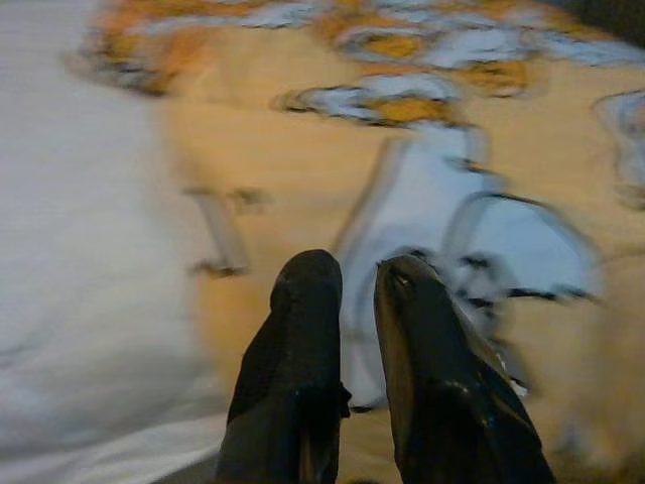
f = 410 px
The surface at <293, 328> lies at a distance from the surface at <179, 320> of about thirty-one centimetres.
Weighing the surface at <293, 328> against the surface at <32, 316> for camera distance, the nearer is the surface at <293, 328>.
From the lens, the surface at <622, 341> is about thirty-three centimetres away.
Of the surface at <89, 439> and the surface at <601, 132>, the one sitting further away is the surface at <601, 132>.
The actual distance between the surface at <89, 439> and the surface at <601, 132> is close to sixty-two centimetres.
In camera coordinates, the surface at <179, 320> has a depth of thirty-five centimetres.
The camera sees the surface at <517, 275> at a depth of thirty centimetres.
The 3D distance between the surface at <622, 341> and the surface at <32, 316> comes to forty-nine centimetres.
